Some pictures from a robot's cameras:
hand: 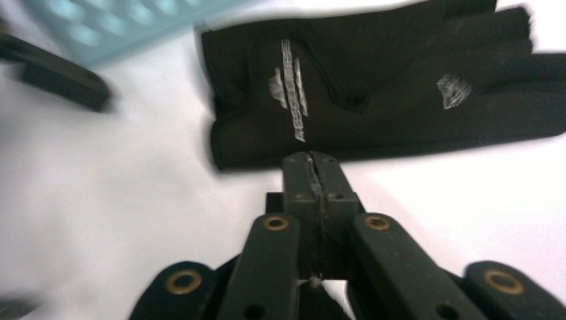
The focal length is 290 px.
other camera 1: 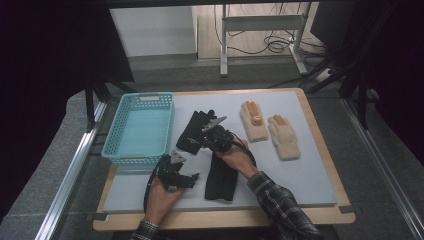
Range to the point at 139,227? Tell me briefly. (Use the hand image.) Looks like 128 millimeters.
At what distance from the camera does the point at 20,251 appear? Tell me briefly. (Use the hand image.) I'd estimate 122 millimeters.
